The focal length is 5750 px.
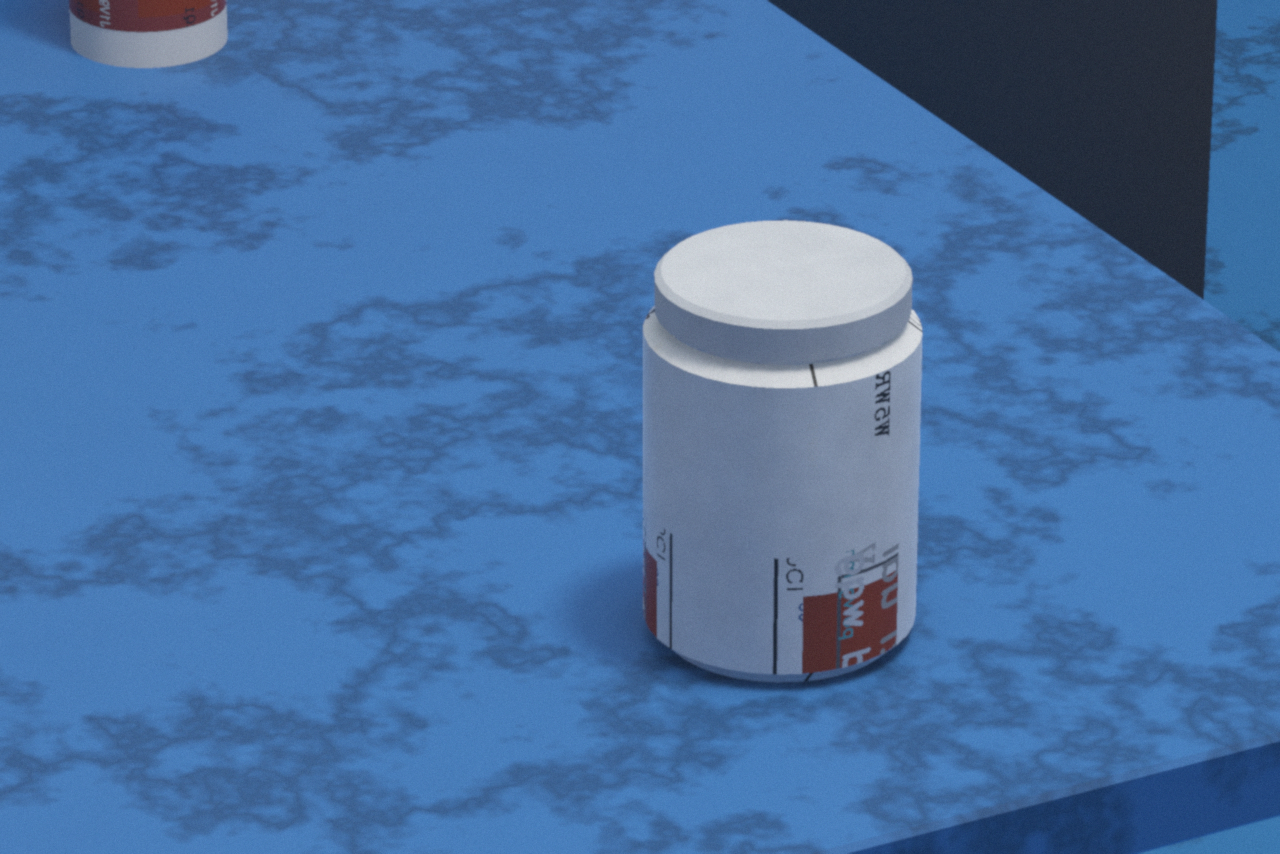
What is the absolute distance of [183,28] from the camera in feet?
7.370

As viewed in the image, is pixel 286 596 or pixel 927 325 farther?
pixel 927 325

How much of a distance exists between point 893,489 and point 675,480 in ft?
0.221

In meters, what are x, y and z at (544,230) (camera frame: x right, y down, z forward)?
(-0.035, -0.072, 2.106)

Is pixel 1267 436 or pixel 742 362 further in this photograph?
pixel 1267 436

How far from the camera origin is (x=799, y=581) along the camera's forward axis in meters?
1.768

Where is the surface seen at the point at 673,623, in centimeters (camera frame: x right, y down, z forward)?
(1.0, 6.1, 179.2)

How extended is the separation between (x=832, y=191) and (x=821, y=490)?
39.8 cm

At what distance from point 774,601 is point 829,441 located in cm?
5.6

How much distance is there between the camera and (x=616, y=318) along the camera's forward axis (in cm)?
203.6

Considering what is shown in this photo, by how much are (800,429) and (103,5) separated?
1.913ft

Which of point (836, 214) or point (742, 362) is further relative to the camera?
point (836, 214)

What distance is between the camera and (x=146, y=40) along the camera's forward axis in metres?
2.244

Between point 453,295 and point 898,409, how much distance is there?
329 mm

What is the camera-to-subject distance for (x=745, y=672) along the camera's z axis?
5.851 ft

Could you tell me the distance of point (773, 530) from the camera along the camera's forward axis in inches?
69.29

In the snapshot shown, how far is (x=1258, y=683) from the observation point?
178.9 centimetres

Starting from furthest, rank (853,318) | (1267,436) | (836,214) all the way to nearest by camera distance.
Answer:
(836,214)
(1267,436)
(853,318)

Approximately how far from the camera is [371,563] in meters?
1.863

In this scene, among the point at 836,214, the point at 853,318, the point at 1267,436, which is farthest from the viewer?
the point at 836,214

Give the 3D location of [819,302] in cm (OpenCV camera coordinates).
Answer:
(5.5, -3.8, 174.7)

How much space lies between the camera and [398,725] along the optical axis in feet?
5.788
